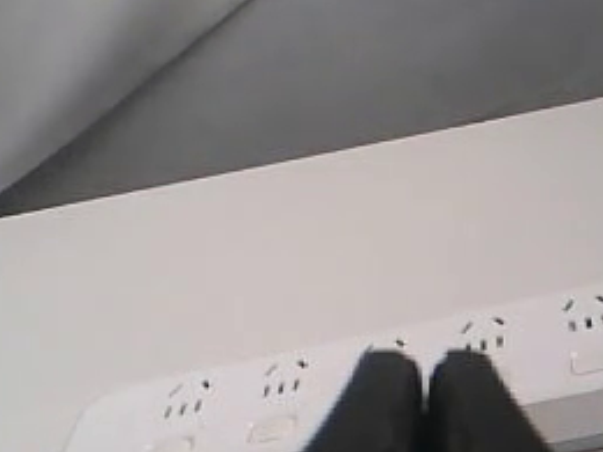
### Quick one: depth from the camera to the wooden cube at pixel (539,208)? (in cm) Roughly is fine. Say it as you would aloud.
No wooden cube in this image.

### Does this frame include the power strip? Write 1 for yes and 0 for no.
1

